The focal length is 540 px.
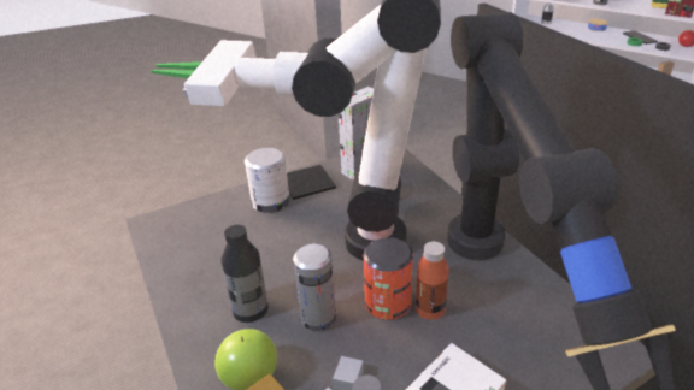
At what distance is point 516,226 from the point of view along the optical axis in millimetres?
1354

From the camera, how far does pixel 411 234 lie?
3.317 feet

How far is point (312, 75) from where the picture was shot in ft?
2.428

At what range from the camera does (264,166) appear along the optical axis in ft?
3.348

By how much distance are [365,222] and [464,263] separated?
0.192 m

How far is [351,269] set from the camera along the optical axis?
94.4 centimetres

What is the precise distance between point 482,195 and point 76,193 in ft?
7.217

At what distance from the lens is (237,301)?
2.743ft

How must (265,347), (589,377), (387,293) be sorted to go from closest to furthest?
1. (589,377)
2. (265,347)
3. (387,293)

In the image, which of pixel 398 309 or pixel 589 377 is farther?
pixel 398 309

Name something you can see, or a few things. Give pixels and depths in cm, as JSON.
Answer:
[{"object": "can", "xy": [315, 287], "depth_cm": 78.0}]

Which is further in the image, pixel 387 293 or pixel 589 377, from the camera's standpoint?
pixel 387 293

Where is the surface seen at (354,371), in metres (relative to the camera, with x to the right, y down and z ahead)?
(0.012, 0.239, 0.750)

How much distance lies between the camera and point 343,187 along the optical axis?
45.11 inches

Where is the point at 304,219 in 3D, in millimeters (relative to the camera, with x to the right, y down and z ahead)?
(-80, 47, 1063)

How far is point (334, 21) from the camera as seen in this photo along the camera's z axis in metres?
2.262

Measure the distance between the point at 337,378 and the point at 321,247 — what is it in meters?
0.179

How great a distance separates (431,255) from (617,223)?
501mm
